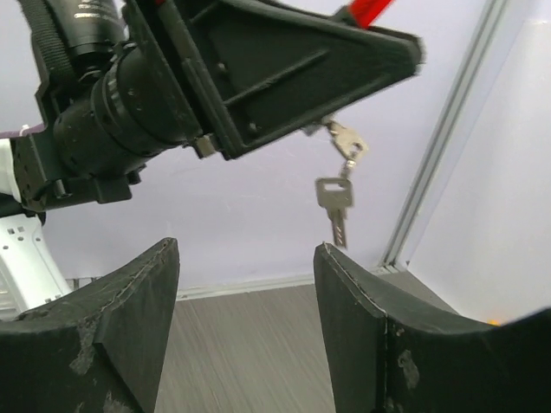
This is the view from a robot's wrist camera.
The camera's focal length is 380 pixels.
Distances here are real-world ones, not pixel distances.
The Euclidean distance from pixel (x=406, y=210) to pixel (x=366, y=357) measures 0.940m.
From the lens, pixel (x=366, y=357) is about 0.083m away.
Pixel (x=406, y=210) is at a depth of 0.970m.
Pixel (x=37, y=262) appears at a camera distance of 0.404m.
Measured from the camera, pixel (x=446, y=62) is 0.807m away.
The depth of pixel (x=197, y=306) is 0.677m.
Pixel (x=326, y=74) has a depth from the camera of 0.156m.
